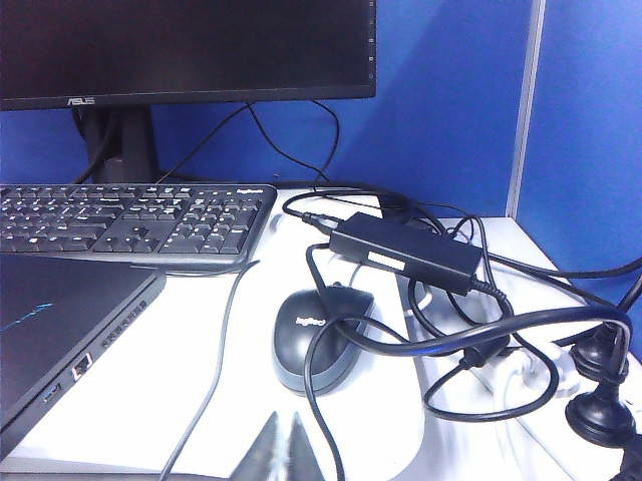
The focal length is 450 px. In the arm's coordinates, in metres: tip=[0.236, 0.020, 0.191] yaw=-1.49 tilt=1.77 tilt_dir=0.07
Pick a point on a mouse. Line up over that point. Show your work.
Mouse: at (293, 343)
Spot straight below the gripper: below the image
Gap right in the image ~ -0.018 m
Gap up in the image ~ 0.158 m
Image right, in the arm's axes = (cos(yaw), sin(yaw)) = (cos(-1.49), sin(-1.49)) = (0.081, -0.997)
Image up, in the arm's axes = (-sin(yaw), cos(yaw)) = (0.997, 0.081)
Move = gap right * image right + gap up * image up = -0.018 * (0.081, -0.997) + 0.158 * (0.997, 0.081) = (0.156, 0.031) m
Goal = tip + move = (0.236, 0.020) + (0.156, 0.031) = (0.392, 0.051) m
Distance to move = sqrt(0.156**2 + 0.031**2) = 0.159 m
Lined up to begin with (within 0.02 m)? 0.159 >= 0.02, so no
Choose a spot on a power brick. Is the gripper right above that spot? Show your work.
Power brick: at (405, 251)
Spot straight below the gripper: below the image
Gap right in the image ~ 0.070 m
Gap up in the image ~ 0.299 m
Image right, in the arm's axes = (cos(yaw), sin(yaw)) = (cos(-1.49), sin(-1.49)) = (0.081, -0.997)
Image up, in the arm's axes = (-sin(yaw), cos(yaw)) = (0.997, 0.081)
Move = gap right * image right + gap up * image up = 0.070 * (0.081, -0.997) + 0.299 * (0.997, 0.081) = (0.304, -0.046) m
Goal = tip + move = (0.236, 0.020) + (0.304, -0.046) = (0.540, -0.026) m
Distance to move = sqrt(0.304**2 + (-0.046)**2) = 0.307 m
Lined up (within 0.02 m)? 0.307 >= 0.02, so no
